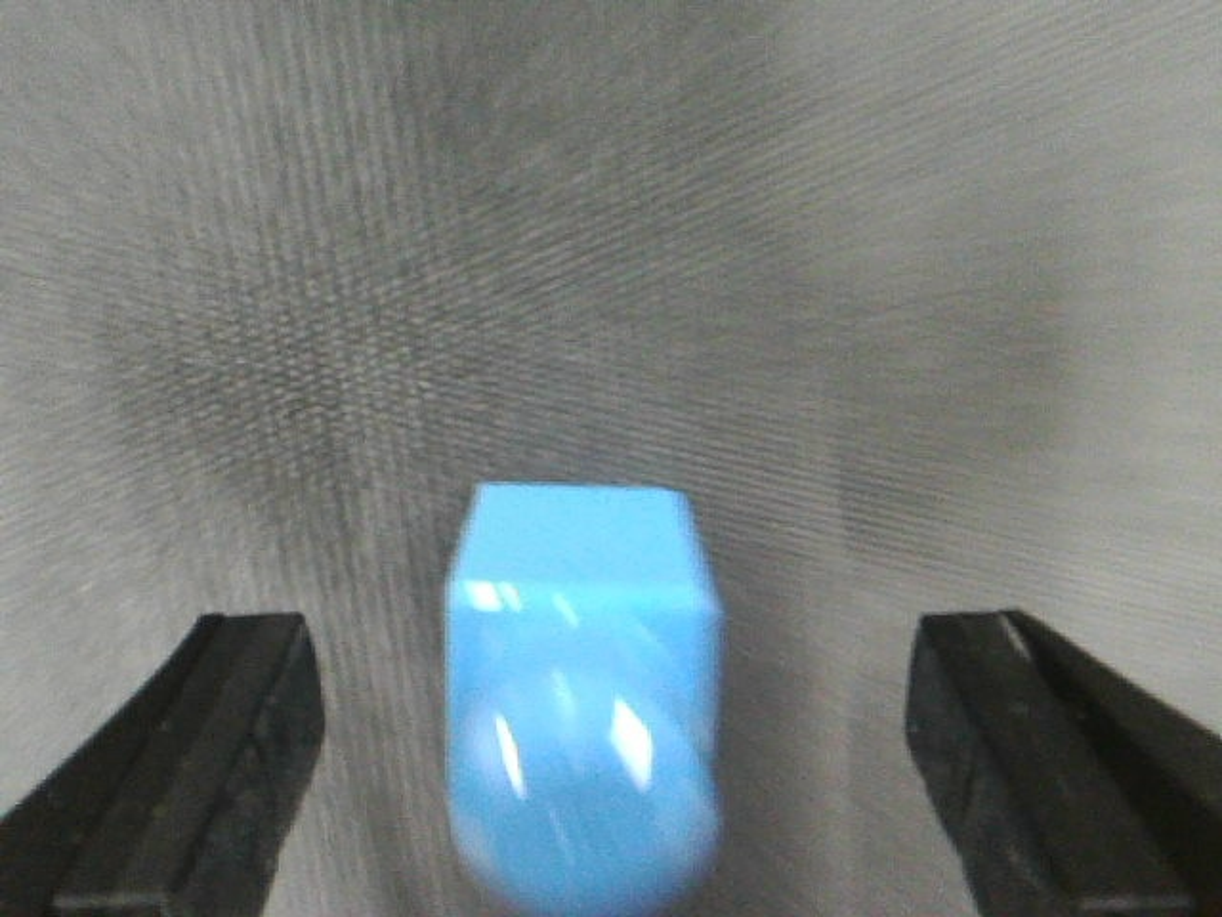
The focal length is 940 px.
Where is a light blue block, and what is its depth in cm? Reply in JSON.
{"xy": [583, 612], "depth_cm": 11.4}
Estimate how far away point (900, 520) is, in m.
0.15
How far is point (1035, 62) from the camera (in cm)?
13.4
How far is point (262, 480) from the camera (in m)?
0.14
